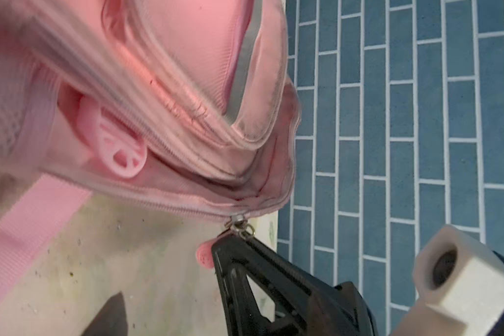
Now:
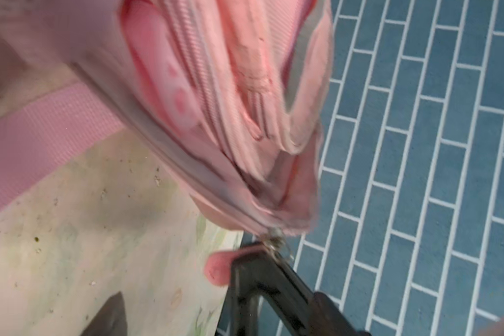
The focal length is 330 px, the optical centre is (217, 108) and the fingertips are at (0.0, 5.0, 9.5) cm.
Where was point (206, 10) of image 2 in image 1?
[127, 89]
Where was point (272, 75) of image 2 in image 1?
[205, 104]
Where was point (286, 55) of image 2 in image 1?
[229, 73]
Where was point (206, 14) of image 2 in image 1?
[128, 92]
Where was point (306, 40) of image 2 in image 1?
[248, 51]
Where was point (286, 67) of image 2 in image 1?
[228, 84]
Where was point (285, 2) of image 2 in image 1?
[212, 36]
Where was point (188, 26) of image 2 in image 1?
[116, 105]
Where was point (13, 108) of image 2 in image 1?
[25, 187]
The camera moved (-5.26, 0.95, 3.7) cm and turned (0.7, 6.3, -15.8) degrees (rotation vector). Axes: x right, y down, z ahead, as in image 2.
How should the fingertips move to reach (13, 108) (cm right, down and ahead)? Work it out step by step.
Same point in image 1: (25, 187)
Lens distortion: small
Without the rotation = (25, 187) rotated by (-0.7, -6.3, 15.8) degrees = (-44, 133)
Disparity in x = -44 - 13 = -57 px
Pixels from centre = -44 - 217 = -261 px
Depth = (focal length * move right - pixels from centre * move ahead) / disparity = (330 * (-5.26) - (-261) * 3.7) / (-57) = (-1735.8 - (-965.7)) / (-57) = -770.1 / (-57) = 13.5 cm
Right of the camera = (x - centre x) * depth / focal length = (13 - 217) * 13.5 / 330 = -8.3 cm
Down from the camera = (y - centre y) * depth / focal length = (108 - 108) * 13.5 / 330 = 0.0 cm
Offset = (right, down, depth) - fingertips = (-8.3, 0.0, 13.5) - (0.0, 5.0, 9.5) = (-8.3, -5.0, 4.0) cm
Is that point where the fingertips would close? no
